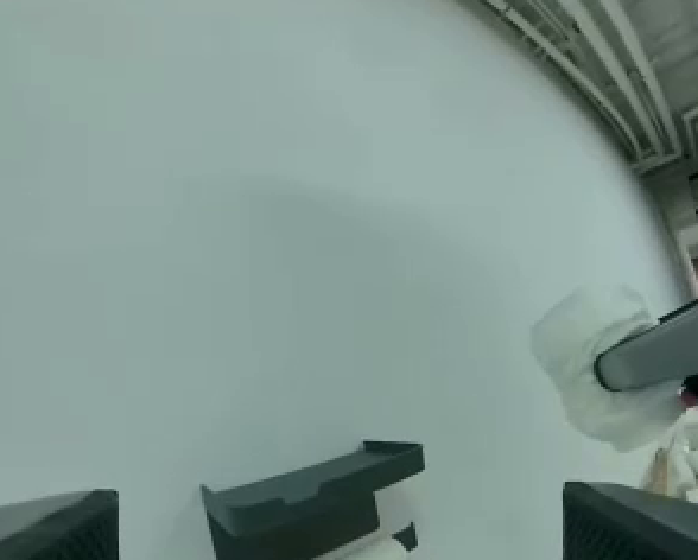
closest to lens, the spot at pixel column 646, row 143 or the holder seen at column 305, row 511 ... the holder seen at column 305, row 511
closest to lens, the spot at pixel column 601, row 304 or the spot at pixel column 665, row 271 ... the spot at pixel column 601, row 304
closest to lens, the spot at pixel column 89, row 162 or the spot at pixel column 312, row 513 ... the spot at pixel column 312, row 513
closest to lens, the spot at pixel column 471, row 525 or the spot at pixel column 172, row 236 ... the spot at pixel column 172, row 236
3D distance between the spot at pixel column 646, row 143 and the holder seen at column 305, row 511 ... 151.5 in
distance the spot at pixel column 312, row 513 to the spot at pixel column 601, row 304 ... 8.7 in
